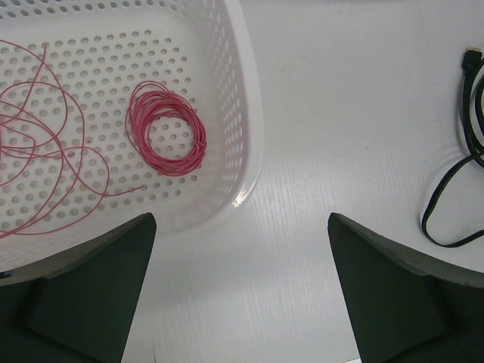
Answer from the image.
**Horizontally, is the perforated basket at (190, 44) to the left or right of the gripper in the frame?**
Left

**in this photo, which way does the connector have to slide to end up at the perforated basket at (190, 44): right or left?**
Left

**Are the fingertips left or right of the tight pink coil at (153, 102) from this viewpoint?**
Right

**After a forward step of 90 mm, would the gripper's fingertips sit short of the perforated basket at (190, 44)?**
Yes

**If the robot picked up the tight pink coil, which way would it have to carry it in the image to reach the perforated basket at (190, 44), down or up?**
Up

